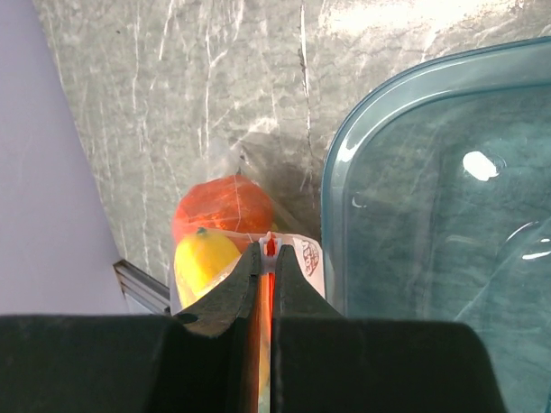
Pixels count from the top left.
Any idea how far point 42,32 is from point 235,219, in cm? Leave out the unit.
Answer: 55.6
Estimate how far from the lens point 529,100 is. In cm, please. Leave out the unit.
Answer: 17.8
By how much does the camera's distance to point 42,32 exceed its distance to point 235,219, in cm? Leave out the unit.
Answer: 32.8
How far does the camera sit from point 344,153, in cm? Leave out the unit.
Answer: 26.8
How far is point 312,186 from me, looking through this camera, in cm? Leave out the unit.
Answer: 30.3
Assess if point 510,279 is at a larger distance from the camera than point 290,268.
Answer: Yes
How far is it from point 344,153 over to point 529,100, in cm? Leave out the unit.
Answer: 12.1
